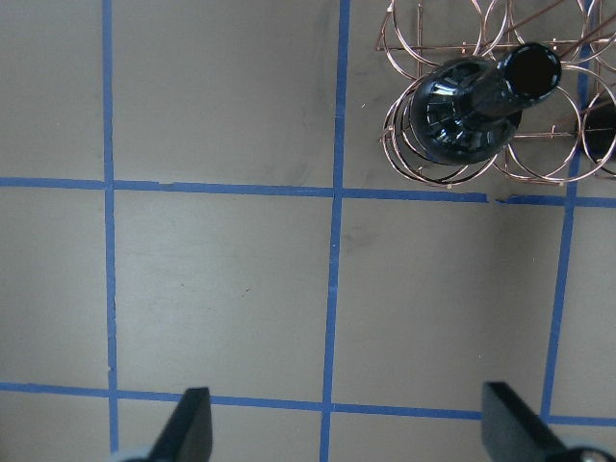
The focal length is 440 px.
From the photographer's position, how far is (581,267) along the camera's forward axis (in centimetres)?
46.1

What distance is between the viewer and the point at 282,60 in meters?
0.449

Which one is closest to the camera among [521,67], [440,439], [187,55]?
[521,67]

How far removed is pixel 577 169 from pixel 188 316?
43.5 centimetres

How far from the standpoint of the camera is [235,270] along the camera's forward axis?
18.94 inches

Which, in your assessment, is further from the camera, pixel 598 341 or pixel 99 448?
pixel 99 448

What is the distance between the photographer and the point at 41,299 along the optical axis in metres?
0.498

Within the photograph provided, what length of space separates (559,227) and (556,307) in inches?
3.35

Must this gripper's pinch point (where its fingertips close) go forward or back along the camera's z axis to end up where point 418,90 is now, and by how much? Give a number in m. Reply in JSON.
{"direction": "forward", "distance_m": 0.147}

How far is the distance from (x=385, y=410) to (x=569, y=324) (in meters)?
0.217

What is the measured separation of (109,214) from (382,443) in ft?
1.292

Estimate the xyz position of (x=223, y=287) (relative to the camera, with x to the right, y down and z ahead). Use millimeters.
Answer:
(-98, 64, 484)

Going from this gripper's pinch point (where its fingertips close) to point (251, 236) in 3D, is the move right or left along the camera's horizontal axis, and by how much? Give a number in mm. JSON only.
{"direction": "left", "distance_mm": 77}

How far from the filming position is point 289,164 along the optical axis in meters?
0.463

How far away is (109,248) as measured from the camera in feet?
1.593

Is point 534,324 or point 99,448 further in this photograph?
point 99,448

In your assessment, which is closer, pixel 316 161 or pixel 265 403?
pixel 316 161

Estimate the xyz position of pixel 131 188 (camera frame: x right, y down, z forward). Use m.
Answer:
(-0.195, -0.043, 0.475)

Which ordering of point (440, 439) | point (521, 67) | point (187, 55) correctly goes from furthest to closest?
point (440, 439) → point (187, 55) → point (521, 67)

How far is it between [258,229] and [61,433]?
0.341m

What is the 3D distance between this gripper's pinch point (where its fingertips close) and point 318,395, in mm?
359

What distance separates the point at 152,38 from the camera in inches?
17.82

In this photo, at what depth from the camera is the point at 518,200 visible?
1.493 feet

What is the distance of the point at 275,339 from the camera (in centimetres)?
48.9

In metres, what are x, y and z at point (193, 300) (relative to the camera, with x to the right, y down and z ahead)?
(-0.131, 0.080, 0.488)

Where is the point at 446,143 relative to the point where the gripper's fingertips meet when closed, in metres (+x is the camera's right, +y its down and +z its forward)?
(0.077, -0.116, 0.134)
